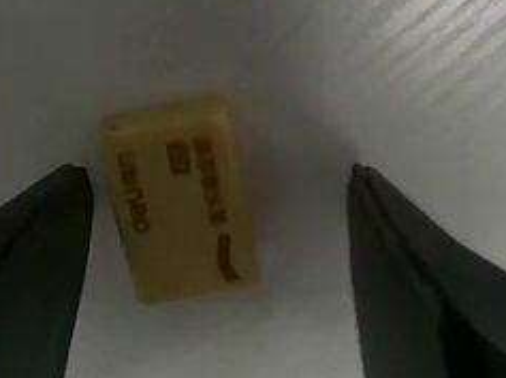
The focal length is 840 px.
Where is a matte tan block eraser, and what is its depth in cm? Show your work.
Position in the image: (174, 174)
Edges: (160, 106), (198, 294)
Span in pixels = sqrt((198 - 160)^2 + (294 - 106)^2) = 192 px
Real span ≈ 3.3 cm
Depth = focal length * real span / span in pixels = 840 * 3.3 / 192 = 14.4 cm
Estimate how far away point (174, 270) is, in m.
0.142
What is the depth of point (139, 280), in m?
0.142
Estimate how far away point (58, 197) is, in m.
0.127
